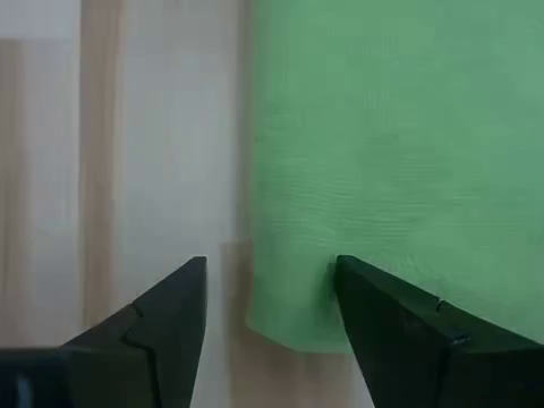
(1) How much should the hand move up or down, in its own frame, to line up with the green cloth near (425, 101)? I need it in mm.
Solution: up: 45 millimetres
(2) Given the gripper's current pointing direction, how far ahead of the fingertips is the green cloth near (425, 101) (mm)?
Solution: 40 millimetres
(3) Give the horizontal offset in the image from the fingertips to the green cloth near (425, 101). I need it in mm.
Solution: right: 57 millimetres
